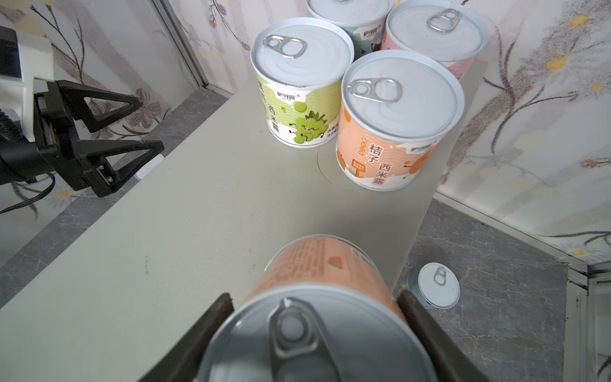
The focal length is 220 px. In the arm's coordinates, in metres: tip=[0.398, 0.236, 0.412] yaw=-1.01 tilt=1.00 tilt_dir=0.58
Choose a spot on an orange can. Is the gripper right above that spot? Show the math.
Orange can: pixel (402, 94)
Where the gripper would land: (313, 310)
Offset right in the picture ≈ 0.059 m
Offset up in the picture ≈ 0.111 m
Picture right, in the arm's axes = (cos(yaw), sin(yaw)) = (cos(-1.01), sin(-1.01)) = (0.532, -0.847)
Picture up, in the arm's axes = (-sin(yaw), cos(yaw)) = (0.847, 0.532)
Move = offset right × picture right + offset up × picture up = 0.059 × (0.532, -0.847) + 0.111 × (0.847, 0.532) = (0.125, 0.009) m
Target = tip + move = (0.398, 0.236) + (0.125, 0.009) = (0.523, 0.245) m
Length of the move = √(0.125² + 0.009²) = 0.125 m
Lined up (within 0.02 m)? 0.125 ≥ 0.02, so no
